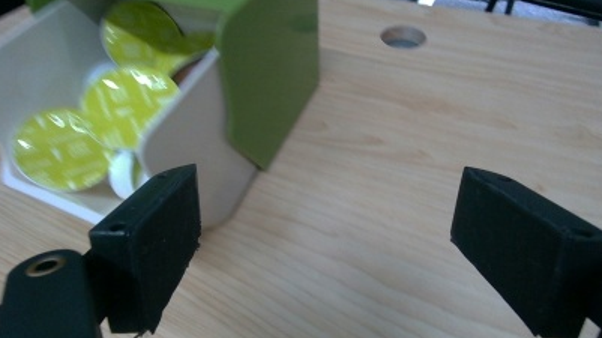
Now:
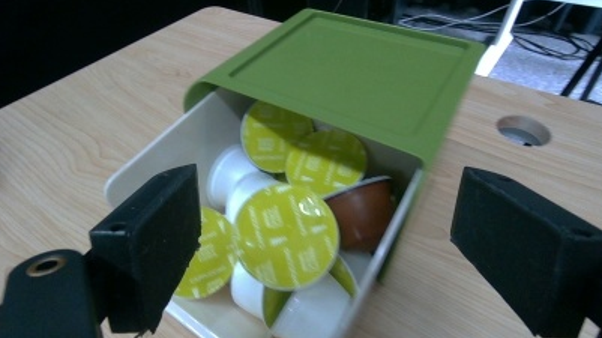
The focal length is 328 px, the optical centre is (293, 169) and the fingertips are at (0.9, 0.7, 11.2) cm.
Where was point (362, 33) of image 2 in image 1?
out of view
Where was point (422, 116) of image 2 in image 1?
out of view
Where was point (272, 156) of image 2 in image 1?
[140, 62]
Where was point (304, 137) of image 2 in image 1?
[171, 42]
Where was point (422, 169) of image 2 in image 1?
[222, 18]
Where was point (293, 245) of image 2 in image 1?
[139, 115]
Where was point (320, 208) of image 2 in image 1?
[165, 82]
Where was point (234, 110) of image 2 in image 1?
[90, 16]
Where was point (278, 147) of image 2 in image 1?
[145, 53]
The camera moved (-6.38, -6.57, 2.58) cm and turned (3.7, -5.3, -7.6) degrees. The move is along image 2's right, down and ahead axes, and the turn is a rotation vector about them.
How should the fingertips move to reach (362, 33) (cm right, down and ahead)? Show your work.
Match in image 1: out of view, so can't triangulate
Estimated depth ~ 23.7 cm
Right of the camera = (x - centre x) * depth / focal length = (362 - 293) * 23.7 / 328 = 5.0 cm
Down from the camera = (y - centre y) * depth / focal length = (33 - 169) * 23.7 / 328 = -9.8 cm
From the fingertips = (right, down, depth) - fingertips = (5.0, -9.8, 23.7) - (0.9, 0.7, 11.2) = (4.1, -10.5, 12.5) cm
If I closed now, would that point be between the fingertips? no
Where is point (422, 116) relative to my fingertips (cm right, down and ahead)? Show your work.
Match in image 1: out of view, so can't triangulate
Estimated depth ~ 16.6 cm
Right of the camera = (x - centre x) * depth / focal length = (422 - 293) * 16.6 / 328 = 6.5 cm
Down from the camera = (y - centre y) * depth / focal length = (116 - 169) * 16.6 / 328 = -2.7 cm
From the fingertips = (right, down, depth) - fingertips = (6.5, -2.7, 16.6) - (0.9, 0.7, 11.2) = (5.6, -3.4, 5.4) cm
If I closed now, would that point be between the fingertips? no
